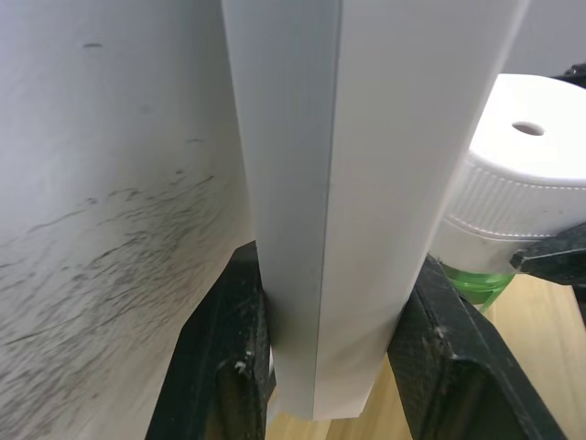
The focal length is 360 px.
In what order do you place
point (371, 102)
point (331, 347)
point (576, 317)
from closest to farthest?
1. point (371, 102)
2. point (331, 347)
3. point (576, 317)

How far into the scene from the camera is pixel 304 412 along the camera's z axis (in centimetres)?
10.1

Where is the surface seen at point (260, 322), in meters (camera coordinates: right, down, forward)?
(-0.006, 0.018, 0.063)

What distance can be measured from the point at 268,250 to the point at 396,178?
2.4cm

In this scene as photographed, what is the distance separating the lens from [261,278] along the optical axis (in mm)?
65

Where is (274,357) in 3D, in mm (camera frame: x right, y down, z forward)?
(-4, 31, 80)

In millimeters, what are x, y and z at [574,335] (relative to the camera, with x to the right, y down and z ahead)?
(302, 124, 379)

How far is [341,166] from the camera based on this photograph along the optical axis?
51 millimetres

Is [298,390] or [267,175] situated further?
[298,390]

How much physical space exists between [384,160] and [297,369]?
5.5 centimetres

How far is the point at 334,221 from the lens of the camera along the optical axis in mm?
55

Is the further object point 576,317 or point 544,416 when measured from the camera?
point 576,317

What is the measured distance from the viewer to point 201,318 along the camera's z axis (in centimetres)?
6.3

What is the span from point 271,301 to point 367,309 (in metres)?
0.018

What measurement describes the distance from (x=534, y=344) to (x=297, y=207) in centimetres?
42.3

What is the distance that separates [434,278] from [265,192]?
0.122 feet

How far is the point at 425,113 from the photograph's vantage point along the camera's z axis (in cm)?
4.8

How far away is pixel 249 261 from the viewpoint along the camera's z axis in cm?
7.2

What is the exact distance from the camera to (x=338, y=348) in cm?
7.5

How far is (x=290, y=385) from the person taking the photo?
0.089 metres

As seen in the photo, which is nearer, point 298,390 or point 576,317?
point 298,390

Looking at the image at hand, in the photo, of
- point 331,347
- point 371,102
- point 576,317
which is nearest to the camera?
point 371,102

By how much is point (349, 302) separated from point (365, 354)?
0.018 metres
